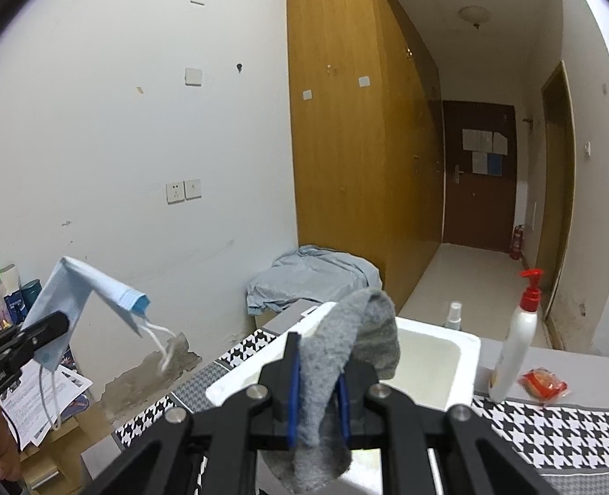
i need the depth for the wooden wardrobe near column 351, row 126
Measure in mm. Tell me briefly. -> It's roughly 1325 mm from the lens.
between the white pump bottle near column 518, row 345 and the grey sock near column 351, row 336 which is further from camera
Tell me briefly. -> It would be the white pump bottle.
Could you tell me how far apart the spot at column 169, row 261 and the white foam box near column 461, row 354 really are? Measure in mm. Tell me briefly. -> The distance is about 1103 mm.
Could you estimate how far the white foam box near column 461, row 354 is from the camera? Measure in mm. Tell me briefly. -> The camera is 186 mm from the white foam box near column 461, row 354.
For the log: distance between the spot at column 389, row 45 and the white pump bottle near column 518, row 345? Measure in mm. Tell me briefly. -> 1697 mm or so.
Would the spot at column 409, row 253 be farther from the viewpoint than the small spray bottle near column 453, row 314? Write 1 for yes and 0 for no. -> 1
